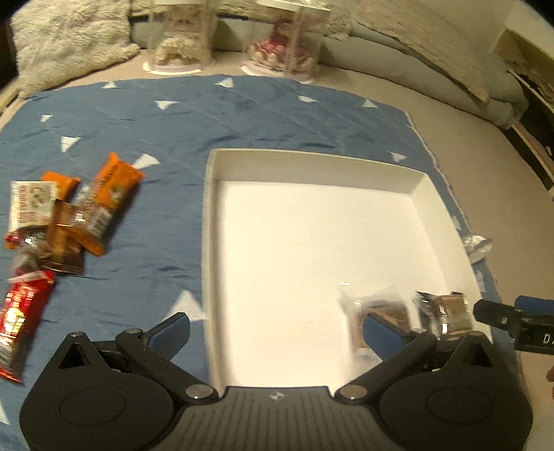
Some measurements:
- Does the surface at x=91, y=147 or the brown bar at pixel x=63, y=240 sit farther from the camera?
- the surface at x=91, y=147
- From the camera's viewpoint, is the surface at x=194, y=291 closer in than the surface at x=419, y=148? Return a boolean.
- true
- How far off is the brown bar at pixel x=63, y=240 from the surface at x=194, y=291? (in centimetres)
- 16.7 cm
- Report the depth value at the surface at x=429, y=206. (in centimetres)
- 36.1 cm
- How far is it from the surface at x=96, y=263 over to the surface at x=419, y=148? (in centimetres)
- 63.2 cm
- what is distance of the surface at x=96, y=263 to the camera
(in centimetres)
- 23.9 cm
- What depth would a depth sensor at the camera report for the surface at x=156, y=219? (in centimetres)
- 29.1 cm
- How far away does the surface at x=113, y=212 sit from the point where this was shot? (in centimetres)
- 26.2 cm
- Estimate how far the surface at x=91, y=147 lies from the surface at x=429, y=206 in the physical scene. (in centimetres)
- 54.4 cm
